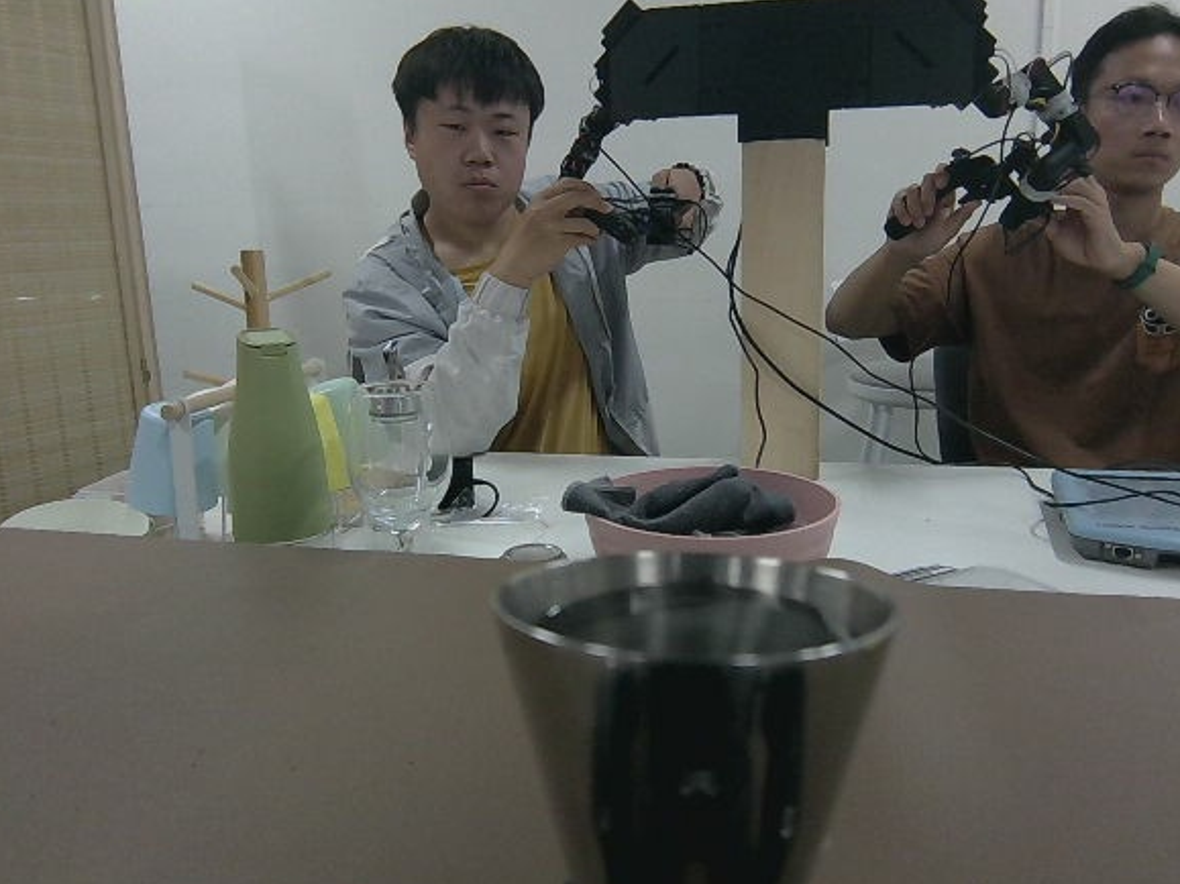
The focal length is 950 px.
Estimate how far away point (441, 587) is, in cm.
54.4
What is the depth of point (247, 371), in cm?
66.2
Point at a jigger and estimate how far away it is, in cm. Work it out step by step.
Position in the image: (730, 736)
Edge pixels: (530, 730), (854, 730)
Apparent size = 854 - 530 = 324 px
Physical size: about 8.1 cm
Depth = focal length * physical size / apparent size = 950 * 8.1 / 324 = 23.8 cm
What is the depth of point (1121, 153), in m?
1.333
